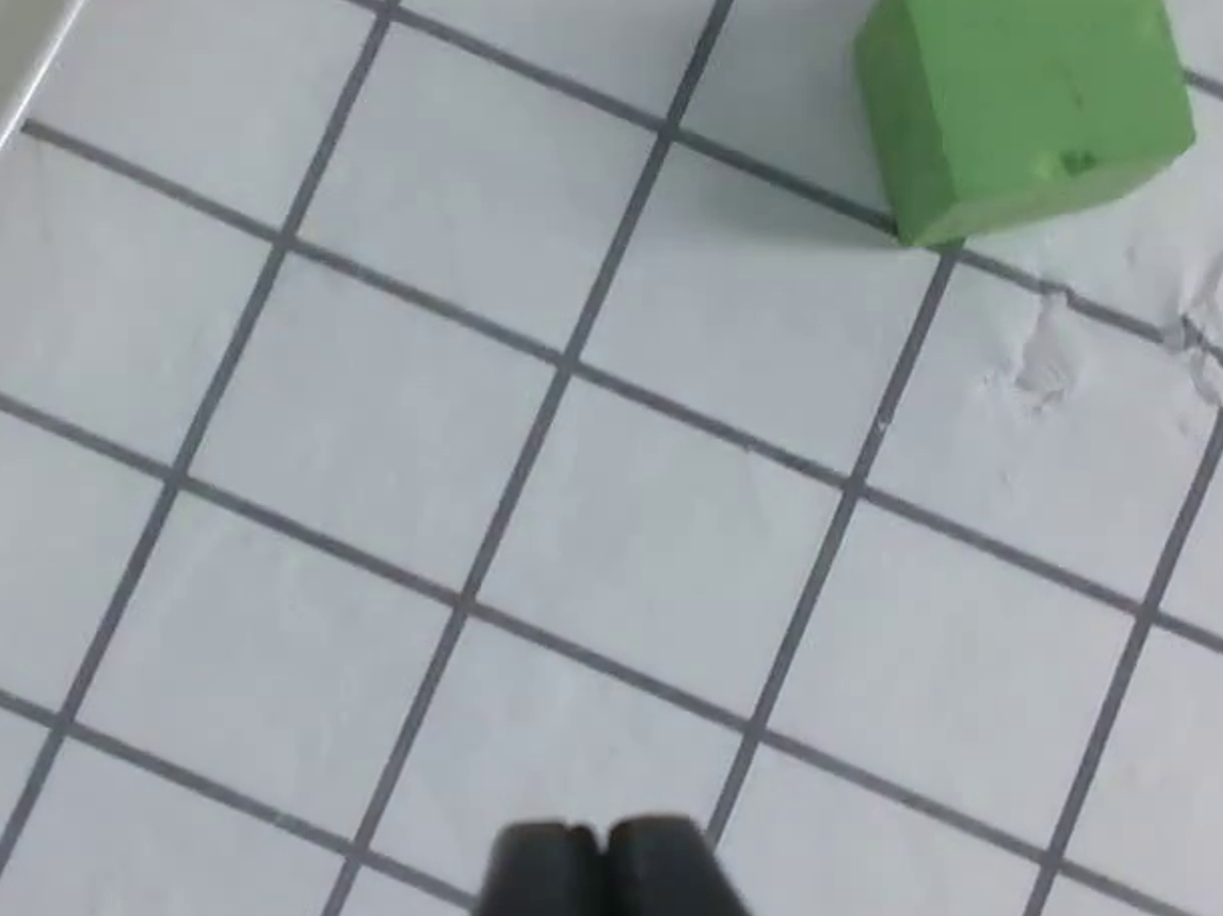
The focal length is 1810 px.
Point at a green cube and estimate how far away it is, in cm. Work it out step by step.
Position in the image: (1019, 71)
Opposite edges: (872, 118), (1173, 42)
Size in pixels = sqrt((1173 - 872)**2 + (118 - 42)**2) = 310 px
True size ~ 4.4 cm
Depth = focal length * true size / size in pixels = 1810 * 4.4 / 310 = 25.7 cm
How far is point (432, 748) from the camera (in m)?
0.279
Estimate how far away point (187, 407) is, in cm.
28.3
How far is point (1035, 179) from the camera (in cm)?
25.3
